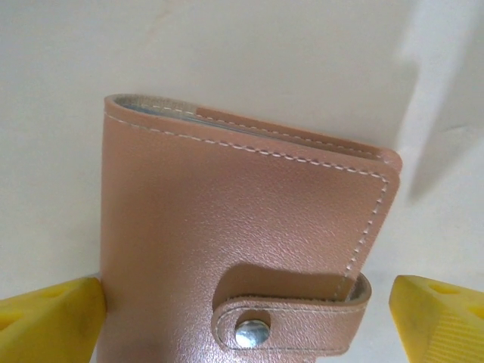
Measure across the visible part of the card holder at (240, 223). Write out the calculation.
Actual span: about 6.6 cm
Edge pixels: (101, 228), (377, 234)
Span in pixels = sqrt((377 - 101)^2 + (234 - 228)^2) = 276 px
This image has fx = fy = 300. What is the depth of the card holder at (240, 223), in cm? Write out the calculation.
Distance from the camera = focal length * actual span / span in pixels = 300 * 6.6 / 276 = 7.2 cm
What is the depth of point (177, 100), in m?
0.081
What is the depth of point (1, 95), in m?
0.081
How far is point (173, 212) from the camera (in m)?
0.066
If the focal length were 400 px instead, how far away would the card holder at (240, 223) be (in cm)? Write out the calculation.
Distance from the camera = focal length * actual span / span in pixels = 400 * 6.6 / 276 = 9.6 cm
